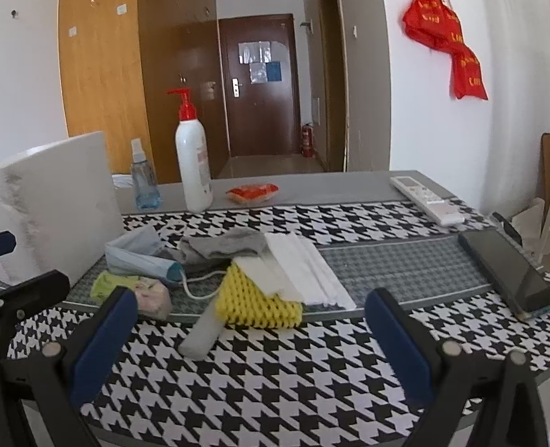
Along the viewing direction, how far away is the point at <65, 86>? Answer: Around 117.2 centimeters.
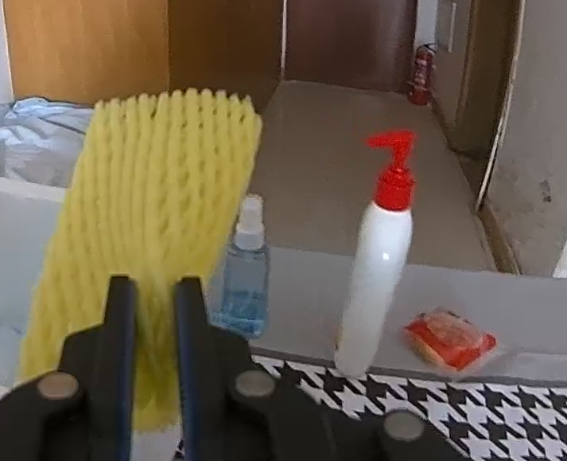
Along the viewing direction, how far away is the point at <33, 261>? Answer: Around 30.2 centimeters.
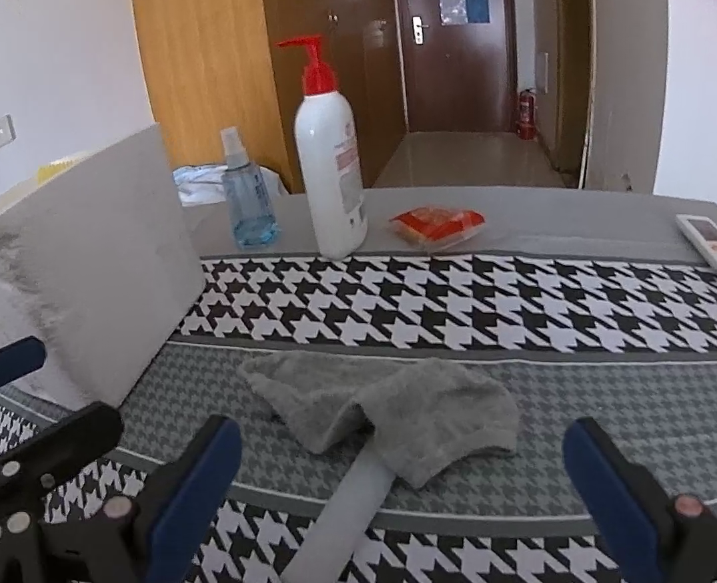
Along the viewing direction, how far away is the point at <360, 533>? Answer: Around 16.2 centimeters.
